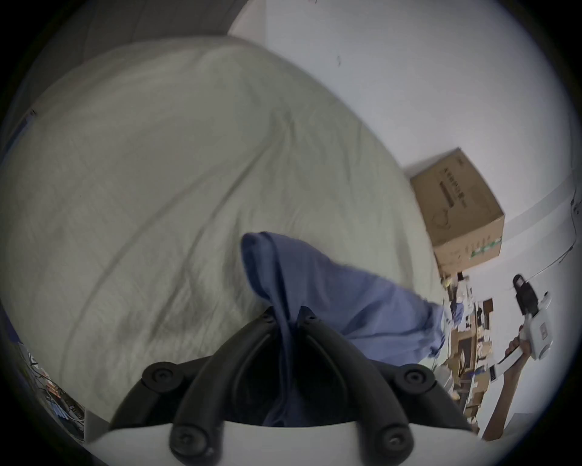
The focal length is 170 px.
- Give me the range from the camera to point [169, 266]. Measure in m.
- 0.102 m
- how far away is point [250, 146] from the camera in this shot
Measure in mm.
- 189 mm
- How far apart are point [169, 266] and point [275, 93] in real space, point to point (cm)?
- 37.9 cm
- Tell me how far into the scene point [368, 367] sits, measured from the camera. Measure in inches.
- 1.9 in
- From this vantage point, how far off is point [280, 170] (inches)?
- 8.0 in
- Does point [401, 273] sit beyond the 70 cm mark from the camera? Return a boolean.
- False
